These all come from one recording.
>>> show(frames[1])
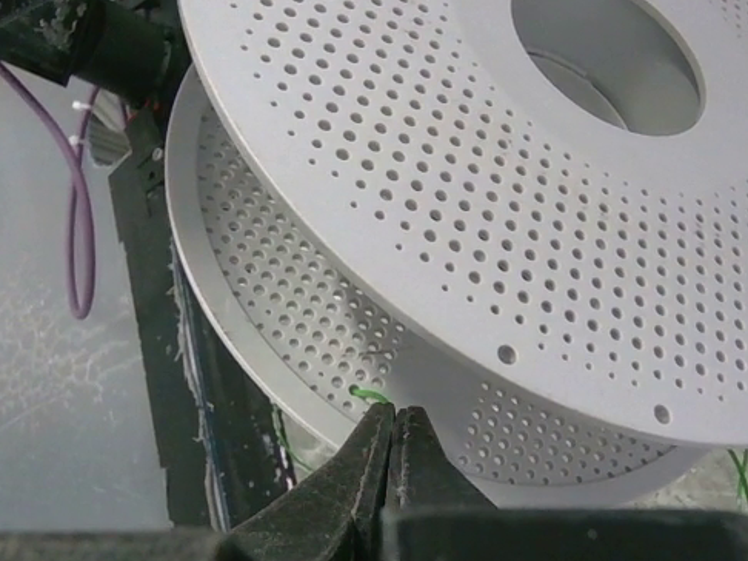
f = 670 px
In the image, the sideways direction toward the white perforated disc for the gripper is right.
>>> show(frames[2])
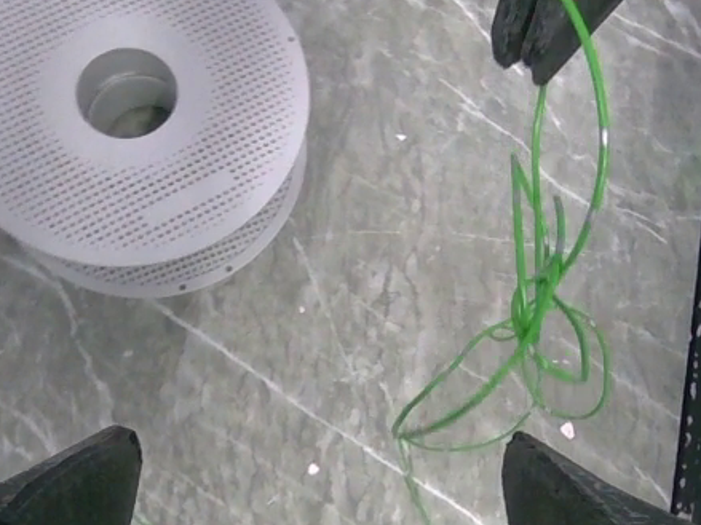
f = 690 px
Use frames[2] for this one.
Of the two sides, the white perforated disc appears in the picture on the left.
